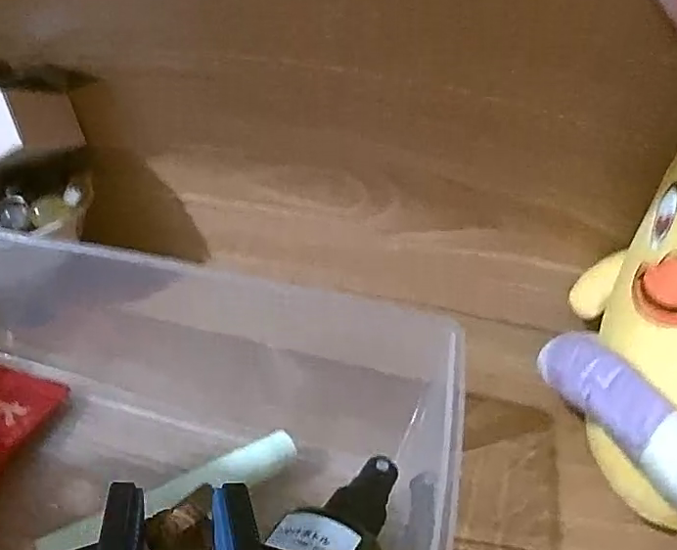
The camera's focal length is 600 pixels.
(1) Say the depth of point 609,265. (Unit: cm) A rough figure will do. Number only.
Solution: 31
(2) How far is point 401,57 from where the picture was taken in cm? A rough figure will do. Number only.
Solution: 30
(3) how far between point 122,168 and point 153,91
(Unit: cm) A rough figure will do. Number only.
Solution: 5
